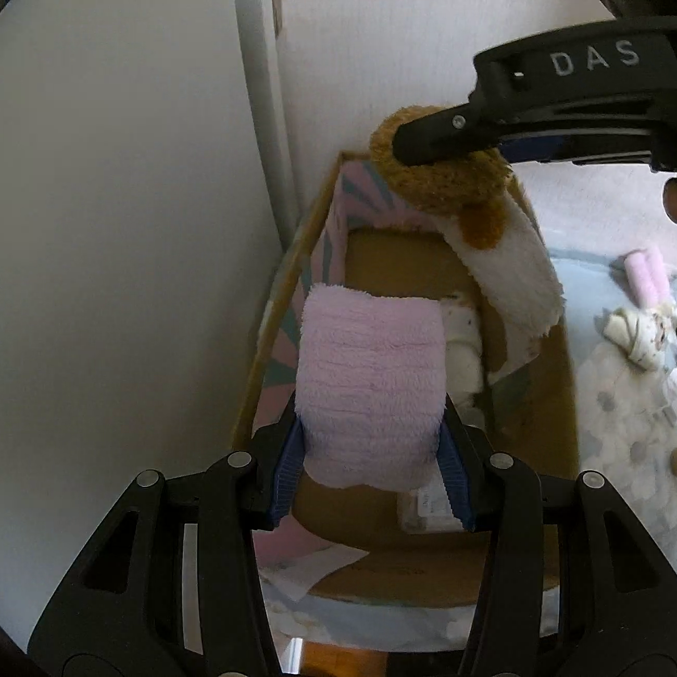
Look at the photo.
> Determine the physical width of the fluffy pink cloth located at [372, 358].
2.0 inches
